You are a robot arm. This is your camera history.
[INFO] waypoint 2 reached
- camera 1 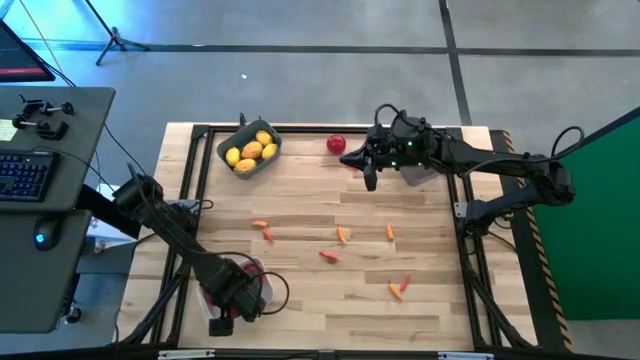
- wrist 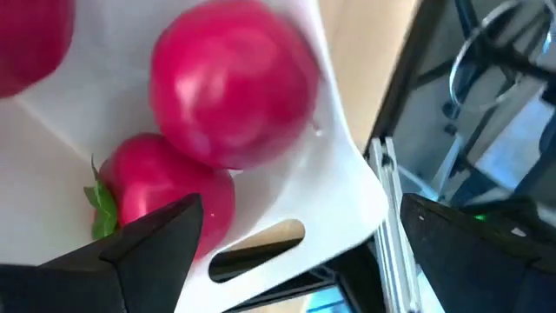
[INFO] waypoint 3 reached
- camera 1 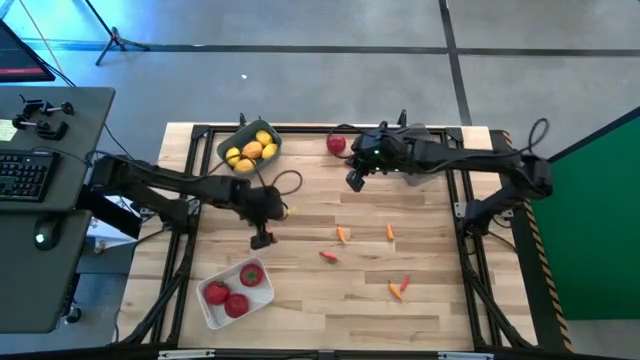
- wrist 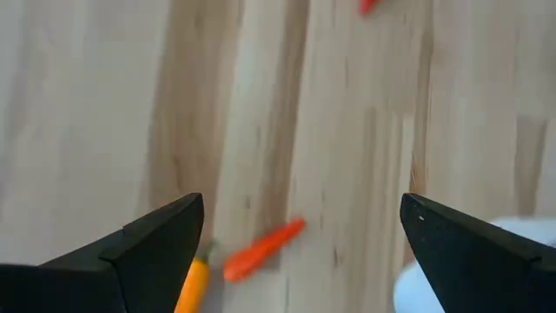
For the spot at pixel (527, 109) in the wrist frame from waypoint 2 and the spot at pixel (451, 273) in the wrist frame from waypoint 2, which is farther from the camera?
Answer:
The spot at pixel (527, 109) in the wrist frame from waypoint 2
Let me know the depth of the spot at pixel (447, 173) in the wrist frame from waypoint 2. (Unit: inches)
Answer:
About 59.8 inches
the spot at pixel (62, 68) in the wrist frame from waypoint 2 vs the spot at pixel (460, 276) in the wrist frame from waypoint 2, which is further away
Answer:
The spot at pixel (62, 68) in the wrist frame from waypoint 2
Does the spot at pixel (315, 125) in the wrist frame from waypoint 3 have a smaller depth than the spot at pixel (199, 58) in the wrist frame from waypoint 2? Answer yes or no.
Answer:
No
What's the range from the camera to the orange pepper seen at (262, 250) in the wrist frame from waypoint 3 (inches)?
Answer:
About 6.5 inches
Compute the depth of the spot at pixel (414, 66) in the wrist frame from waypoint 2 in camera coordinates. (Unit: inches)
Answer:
About 7.5 inches
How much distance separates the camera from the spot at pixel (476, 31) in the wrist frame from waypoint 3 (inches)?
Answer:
About 8.6 inches
